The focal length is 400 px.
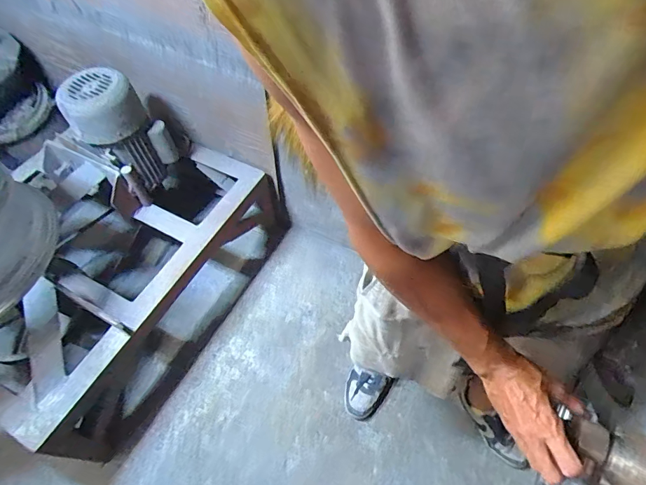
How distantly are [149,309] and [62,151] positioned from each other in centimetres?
57.8

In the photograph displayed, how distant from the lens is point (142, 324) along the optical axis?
1.01 meters

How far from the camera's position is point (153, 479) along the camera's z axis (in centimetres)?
107.4

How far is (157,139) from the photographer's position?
1167 millimetres

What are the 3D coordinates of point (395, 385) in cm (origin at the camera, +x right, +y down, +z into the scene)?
(22.2, 43.6, 121.4)

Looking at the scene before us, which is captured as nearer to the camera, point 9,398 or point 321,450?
point 9,398

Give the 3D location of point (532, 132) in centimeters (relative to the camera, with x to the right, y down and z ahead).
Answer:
(11.7, -6.1, 22.2)

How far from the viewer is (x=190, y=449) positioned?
3.667 ft

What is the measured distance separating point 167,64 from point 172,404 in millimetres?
969

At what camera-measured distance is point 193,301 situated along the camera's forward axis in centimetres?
133.5

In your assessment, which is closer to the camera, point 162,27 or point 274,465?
point 162,27

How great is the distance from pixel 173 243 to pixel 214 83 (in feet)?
2.10

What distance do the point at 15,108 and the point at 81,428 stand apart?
1.06 metres

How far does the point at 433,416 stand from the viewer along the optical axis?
3.813 ft

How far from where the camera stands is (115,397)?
1072 mm

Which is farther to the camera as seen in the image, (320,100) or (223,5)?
(320,100)

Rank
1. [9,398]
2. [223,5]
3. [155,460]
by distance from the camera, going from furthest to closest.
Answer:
[155,460] → [9,398] → [223,5]

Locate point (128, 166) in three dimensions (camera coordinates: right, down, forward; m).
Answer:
(-0.535, -0.209, 1.093)

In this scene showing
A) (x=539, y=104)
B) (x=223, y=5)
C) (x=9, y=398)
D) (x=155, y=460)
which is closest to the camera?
(x=223, y=5)

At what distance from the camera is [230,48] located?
38.34 inches

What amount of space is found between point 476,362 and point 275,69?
0.42m

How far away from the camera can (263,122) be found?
117.3cm

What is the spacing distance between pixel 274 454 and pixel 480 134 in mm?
1138
